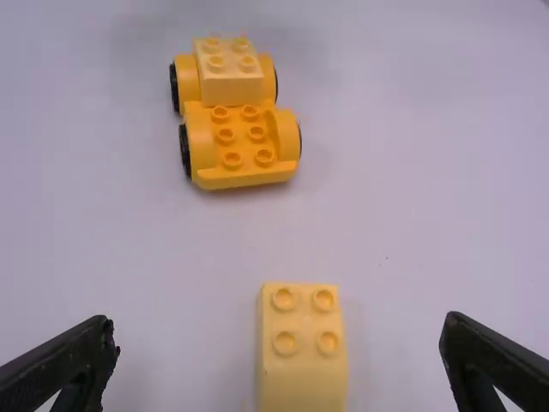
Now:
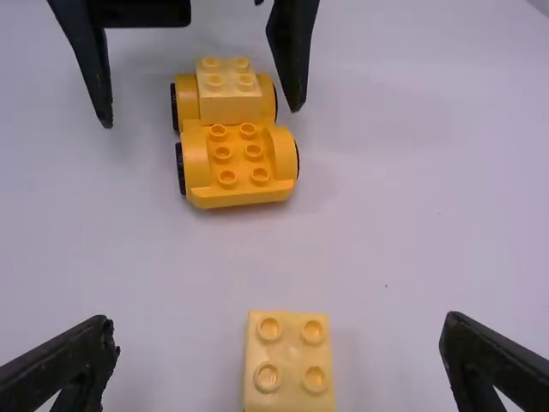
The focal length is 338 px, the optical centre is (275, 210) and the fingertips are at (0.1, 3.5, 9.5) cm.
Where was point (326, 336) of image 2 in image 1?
[337, 304]
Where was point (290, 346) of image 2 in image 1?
[304, 314]
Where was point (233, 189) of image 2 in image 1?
[238, 170]
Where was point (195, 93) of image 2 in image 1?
[195, 75]
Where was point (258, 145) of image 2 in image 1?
[261, 127]
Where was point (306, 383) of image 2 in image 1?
[321, 346]
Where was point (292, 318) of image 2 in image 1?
[304, 288]
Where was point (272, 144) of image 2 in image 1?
[275, 126]
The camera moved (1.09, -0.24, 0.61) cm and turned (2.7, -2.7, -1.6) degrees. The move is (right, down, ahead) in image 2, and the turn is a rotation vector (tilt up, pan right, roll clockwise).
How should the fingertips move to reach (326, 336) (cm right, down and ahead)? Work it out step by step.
In image 1: (337, 304)
Lens distortion: small
Corrected for the turn = (337, 304) rotated by (-2.7, 2.7, 1.6) degrees = (352, 324)
Parallax in x = 352 - 326 = 26 px
Pixels from centre = 352 - 275 = 77 px
Depth = (focal length * move right - pixels from centre * move ahead) / parallax = (338 * 1.09 - 77 * 0.61) / 26 = (368.42 - 46.97) / 26 = 321.45 / 26 = 12.4 cm
Right of the camera = (x - centre x) * depth / focal length = (326 - 275) * 12.4 / 338 = 1.9 cm
Down from the camera = (y - centre y) * depth / focal length = (336 - 210) * 12.4 / 338 = 4.6 cm
From the fingertips = (right, down, depth) - fingertips = (1.9, 4.6, 12.4) - (0.1, 3.5, 9.5) = (1.8, 1.1, 2.9) cm
If I closed now, would that point be between the fingertips? no
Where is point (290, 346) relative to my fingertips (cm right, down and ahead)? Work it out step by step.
In image 1: (304, 314)
Lens distortion: small
Corrected for the turn = (304, 314) rotated by (-2.7, 2.7, 1.6) degrees = (318, 333)
Parallax in x = 318 - 290 = 28 px
Pixels from centre = 318 - 275 = 43 px
Depth = (focal length * move right - pixels from centre * move ahead) / parallax = (338 * 1.09 - 43 * 0.61) / 28 = (368.42 - 26.23) / 28 = 342.19 / 28 = 12.2 cm
Right of the camera = (x - centre x) * depth / focal length = (290 - 275) * 12.2 / 338 = 0.5 cm
Down from the camera = (y - centre y) * depth / focal length = (346 - 210) * 12.2 / 338 = 4.9 cm
From the fingertips = (right, down, depth) - fingertips = (0.5, 4.9, 12.2) - (0.1, 3.5, 9.5) = (0.4, 1.4, 2.7) cm
If I closed now, would that point be between the fingertips? no
